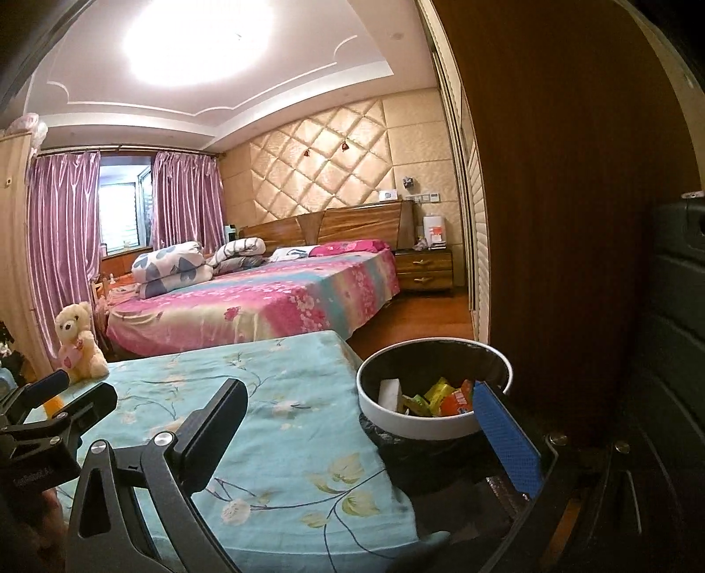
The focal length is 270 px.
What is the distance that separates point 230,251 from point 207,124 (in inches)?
72.89

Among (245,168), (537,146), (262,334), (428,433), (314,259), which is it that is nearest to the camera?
(428,433)

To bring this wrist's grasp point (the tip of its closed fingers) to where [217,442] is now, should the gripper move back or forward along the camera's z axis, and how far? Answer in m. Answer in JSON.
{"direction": "back", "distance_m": 0.053}

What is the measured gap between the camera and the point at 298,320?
0.964 metres

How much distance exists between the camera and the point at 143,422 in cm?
27.5

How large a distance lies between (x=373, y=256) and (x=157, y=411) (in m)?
1.733

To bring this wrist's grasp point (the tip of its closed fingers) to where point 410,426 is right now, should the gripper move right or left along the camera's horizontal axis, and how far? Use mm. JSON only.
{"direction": "right", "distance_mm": 51}

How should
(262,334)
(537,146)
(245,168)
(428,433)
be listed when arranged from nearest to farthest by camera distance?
(428,433), (537,146), (262,334), (245,168)

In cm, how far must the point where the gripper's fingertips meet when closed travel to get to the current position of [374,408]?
15.7

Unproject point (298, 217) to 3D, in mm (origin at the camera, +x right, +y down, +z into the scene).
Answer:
(-618, -915, 2742)

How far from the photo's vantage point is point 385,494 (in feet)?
0.680

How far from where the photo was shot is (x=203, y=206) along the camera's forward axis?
2796 millimetres

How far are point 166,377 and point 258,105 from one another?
3.081 meters

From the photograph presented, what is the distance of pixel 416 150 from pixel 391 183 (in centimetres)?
43.5

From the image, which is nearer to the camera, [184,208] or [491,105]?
[491,105]

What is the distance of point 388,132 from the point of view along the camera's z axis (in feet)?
7.696

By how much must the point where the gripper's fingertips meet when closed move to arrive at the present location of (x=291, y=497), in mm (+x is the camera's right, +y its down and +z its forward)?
(-61, 141, 69)

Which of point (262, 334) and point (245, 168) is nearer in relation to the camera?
point (262, 334)

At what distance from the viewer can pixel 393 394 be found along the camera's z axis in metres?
0.320

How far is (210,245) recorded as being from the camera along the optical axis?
2.917 metres

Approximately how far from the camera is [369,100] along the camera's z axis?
227.9 centimetres

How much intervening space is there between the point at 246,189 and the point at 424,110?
224.3cm

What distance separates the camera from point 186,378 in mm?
396

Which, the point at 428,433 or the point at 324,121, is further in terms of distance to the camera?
the point at 324,121

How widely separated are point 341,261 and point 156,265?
1.247m

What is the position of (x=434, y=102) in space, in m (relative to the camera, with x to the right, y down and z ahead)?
(0.780, -2.034, 2.117)

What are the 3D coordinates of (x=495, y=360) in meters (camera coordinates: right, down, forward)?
(0.190, 0.078, 0.338)
